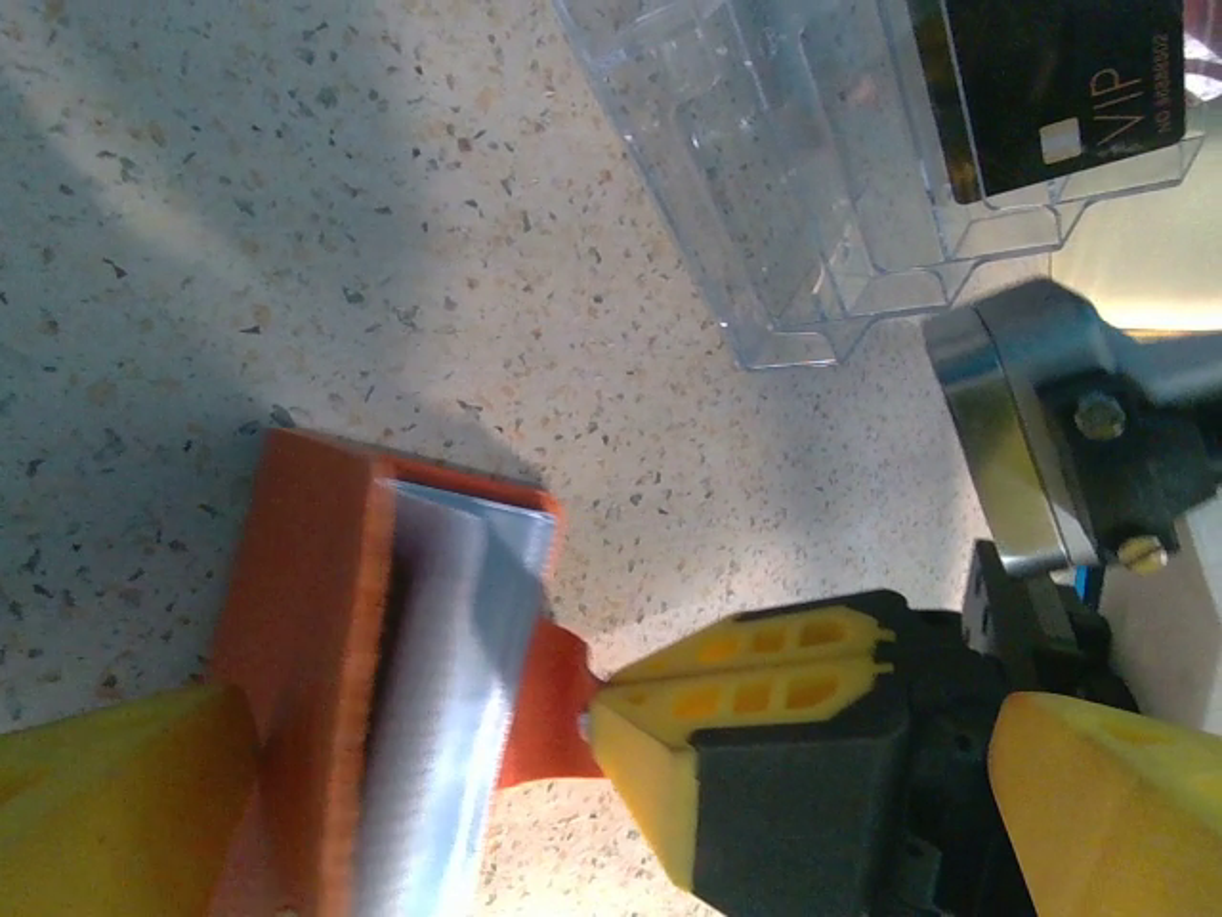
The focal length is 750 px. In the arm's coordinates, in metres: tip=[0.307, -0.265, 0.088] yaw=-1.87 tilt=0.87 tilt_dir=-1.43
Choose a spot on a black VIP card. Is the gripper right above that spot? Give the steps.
Black VIP card: at (1051, 98)
Where the gripper would land: (337, 593)
Gap right in the image ≈ 0.157 m
Gap up in the image ≈ 0.110 m
Image right, in the arm's axes = (cos(yaw), sin(yaw)) = (cos(-1.87), sin(-1.87)) = (-0.295, -0.956)
Image up, in the arm's axes = (-sin(yaw), cos(yaw)) = (0.956, -0.295)
Move = gap right · image right + gap up · image up = 0.157 · (-0.295, -0.956) + 0.110 · (0.956, -0.295) = (0.059, -0.183) m
New position = tip + move = (0.307, -0.265) + (0.059, -0.183) = (0.366, -0.448) m
Distance to move = √(0.059² + (-0.183)²) = 0.192 m
Lined up (within 0.02 m)? 0.192 ≥ 0.02, so no
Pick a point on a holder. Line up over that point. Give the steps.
Holder: at (308, 652)
Where the gripper would land: (337, 593)
Gap right in the image ≈ -0.025 m
Gap up in the image ≈ 0.009 m (as if seen from straight overhead; perspective puts the point's pixel below the landing spot)
Image right, in the arm's axes = (cos(yaw), sin(yaw)) = (cos(-1.87), sin(-1.87)) = (-0.295, -0.956)
Image up, in the arm's axes = (-sin(yaw), cos(yaw)) = (0.956, -0.295)
Move = gap right · image right + gap up · image up = -0.025 · (-0.295, -0.956) + 0.009 · (0.956, -0.295) = (0.016, 0.021) m
New position = tip + move = (0.307, -0.265) + (0.016, 0.021) = (0.323, -0.244) m
Distance to move = √(0.016² + 0.021²) = 0.026 m
Lined up to begin with (within 0.02 m)? 0.026 ≥ 0.02, so no
